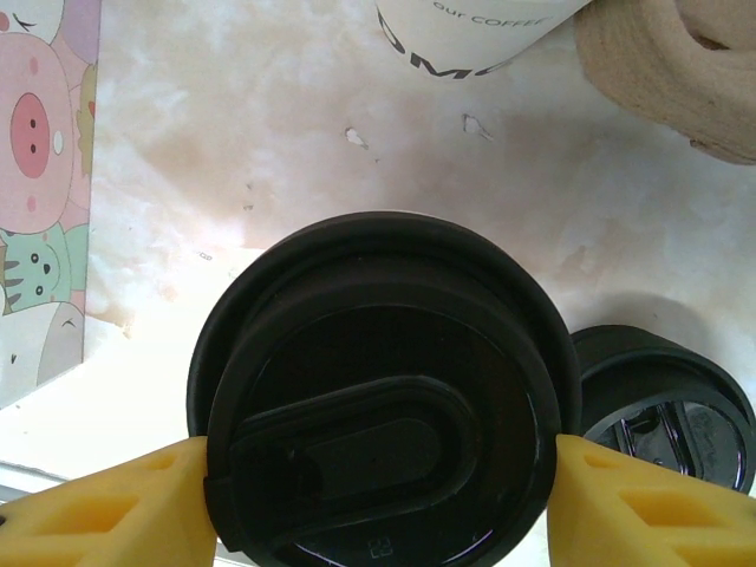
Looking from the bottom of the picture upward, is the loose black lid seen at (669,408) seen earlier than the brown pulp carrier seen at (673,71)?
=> yes
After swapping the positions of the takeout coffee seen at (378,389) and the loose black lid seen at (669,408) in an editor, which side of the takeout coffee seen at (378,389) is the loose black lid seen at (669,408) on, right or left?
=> left
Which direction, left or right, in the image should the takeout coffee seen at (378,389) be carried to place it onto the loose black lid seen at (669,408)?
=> right
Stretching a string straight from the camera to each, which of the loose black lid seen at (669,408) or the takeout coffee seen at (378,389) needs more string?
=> the loose black lid
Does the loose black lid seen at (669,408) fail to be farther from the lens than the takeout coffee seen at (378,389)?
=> no
